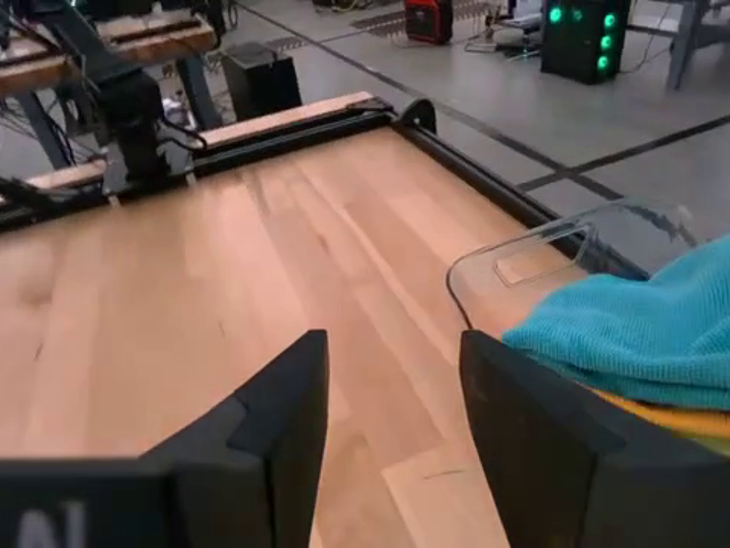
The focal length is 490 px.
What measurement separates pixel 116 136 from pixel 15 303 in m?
0.247

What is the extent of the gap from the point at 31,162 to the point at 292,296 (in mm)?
2124

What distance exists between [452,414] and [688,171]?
2.256 m

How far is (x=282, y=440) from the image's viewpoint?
62mm

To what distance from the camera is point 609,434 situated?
0.212 ft

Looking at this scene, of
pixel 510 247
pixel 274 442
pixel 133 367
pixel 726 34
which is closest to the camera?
pixel 274 442

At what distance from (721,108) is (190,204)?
9.399 feet

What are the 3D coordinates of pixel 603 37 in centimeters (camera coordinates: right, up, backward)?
(146.2, 145.2, -302.3)

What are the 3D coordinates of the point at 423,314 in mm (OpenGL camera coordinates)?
(49, -34, -419)

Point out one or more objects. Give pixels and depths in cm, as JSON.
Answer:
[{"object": "bin", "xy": [554, 245], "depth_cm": 46.3}]

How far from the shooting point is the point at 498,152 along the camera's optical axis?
245.2 centimetres

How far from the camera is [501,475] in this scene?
0.285 feet

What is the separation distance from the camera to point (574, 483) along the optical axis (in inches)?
2.56

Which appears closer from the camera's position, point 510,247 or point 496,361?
point 496,361

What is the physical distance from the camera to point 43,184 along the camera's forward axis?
0.709 metres

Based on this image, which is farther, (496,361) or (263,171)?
(263,171)

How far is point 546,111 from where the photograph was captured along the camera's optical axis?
9.152 feet

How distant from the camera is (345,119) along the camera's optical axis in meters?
0.762
